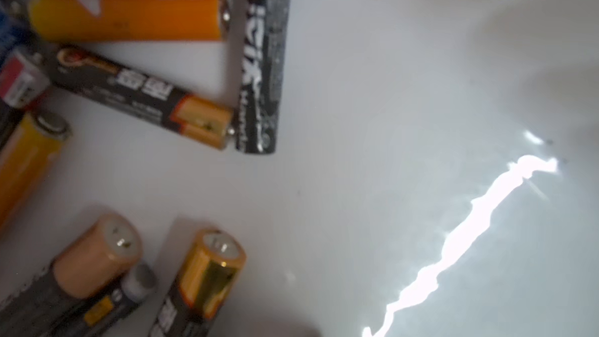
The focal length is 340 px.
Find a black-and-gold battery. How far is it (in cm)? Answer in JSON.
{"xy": [183, 320], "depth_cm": 8.3}
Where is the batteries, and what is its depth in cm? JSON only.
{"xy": [135, 15], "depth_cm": 7.6}
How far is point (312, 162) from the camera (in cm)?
8.7
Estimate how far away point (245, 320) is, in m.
0.100
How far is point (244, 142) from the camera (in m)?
0.080
